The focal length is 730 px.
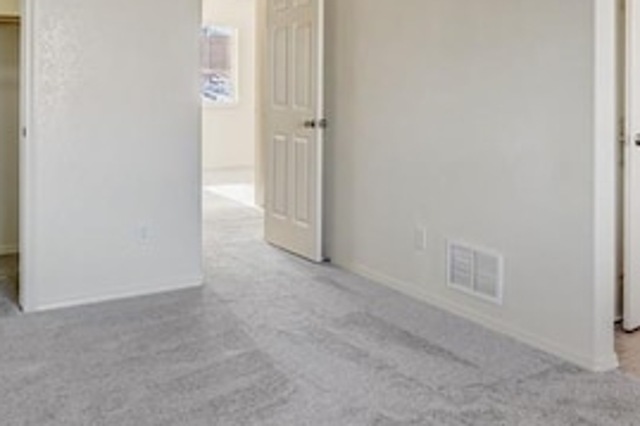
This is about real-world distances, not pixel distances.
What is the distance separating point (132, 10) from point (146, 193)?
109 cm

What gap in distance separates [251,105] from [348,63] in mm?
4801

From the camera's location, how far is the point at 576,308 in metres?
3.34

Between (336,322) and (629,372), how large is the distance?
4.74 feet

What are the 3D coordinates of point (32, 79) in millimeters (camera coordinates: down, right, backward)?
(-745, -1564, -4020)

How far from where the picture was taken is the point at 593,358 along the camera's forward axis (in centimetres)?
327

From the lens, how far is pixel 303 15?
5.06m

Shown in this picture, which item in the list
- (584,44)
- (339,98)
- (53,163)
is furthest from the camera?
(339,98)

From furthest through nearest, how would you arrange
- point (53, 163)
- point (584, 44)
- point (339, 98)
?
point (339, 98) > point (53, 163) > point (584, 44)

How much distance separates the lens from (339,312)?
4092 mm

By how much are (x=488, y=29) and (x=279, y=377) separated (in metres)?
1.96

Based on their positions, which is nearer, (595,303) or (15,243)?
(595,303)

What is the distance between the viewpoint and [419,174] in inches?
168

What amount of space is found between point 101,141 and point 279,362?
1.75 meters

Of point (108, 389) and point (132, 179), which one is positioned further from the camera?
point (132, 179)

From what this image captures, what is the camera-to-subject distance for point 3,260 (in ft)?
17.5

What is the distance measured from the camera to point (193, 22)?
4.39 meters

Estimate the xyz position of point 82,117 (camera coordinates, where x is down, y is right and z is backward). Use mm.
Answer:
(-556, -1335, -4171)

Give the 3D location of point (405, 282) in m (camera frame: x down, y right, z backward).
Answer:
(0.39, 0.52, -4.46)

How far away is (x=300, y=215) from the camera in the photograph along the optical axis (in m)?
5.31

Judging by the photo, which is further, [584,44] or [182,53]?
[182,53]

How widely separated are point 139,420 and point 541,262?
6.25 ft

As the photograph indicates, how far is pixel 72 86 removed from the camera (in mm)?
4116
